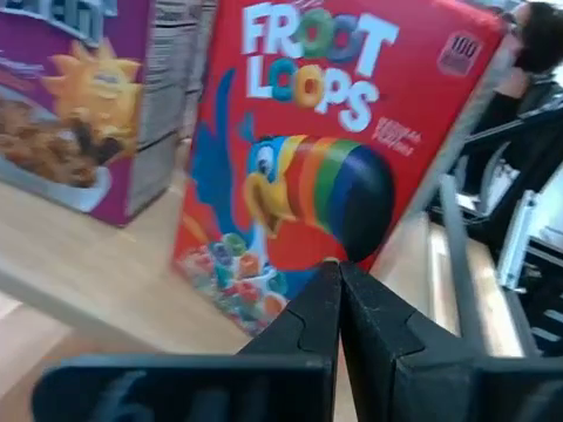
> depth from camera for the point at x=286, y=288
About 0.128 m.
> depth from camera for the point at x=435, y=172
About 0.102 m.
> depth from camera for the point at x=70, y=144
About 0.161 m.
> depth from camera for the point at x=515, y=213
About 0.576 m.
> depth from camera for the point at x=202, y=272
About 0.150 m.
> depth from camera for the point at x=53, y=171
About 0.169 m.
